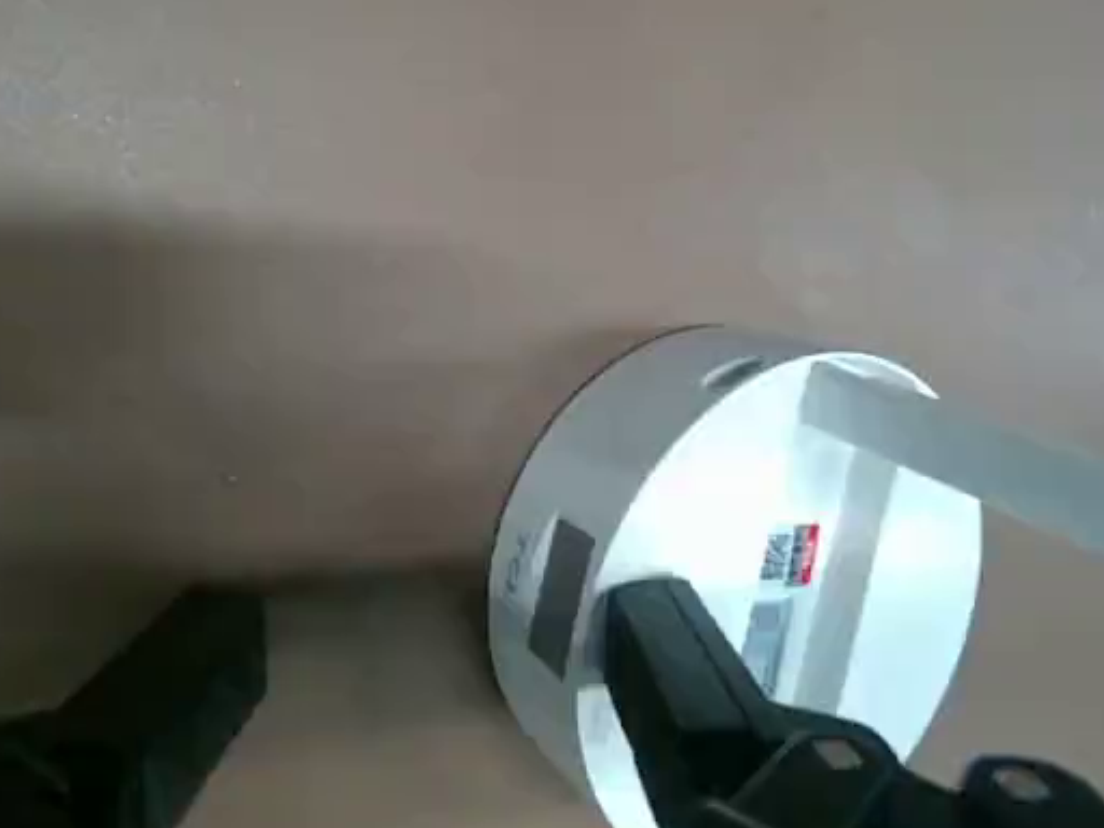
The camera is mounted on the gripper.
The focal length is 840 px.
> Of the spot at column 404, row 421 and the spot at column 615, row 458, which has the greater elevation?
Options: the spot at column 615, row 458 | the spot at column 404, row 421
the spot at column 615, row 458
